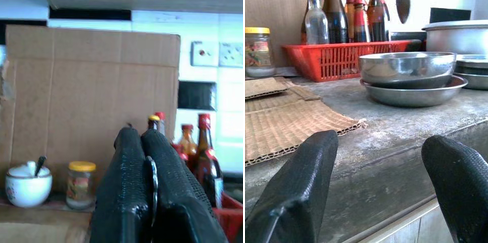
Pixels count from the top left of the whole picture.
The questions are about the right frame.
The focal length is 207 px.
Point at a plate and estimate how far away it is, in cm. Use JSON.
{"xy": [413, 93], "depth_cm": 26.1}
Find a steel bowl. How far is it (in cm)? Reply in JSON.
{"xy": [406, 68], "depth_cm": 26.3}
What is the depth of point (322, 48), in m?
0.45
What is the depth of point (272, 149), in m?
0.17
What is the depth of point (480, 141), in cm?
25.2
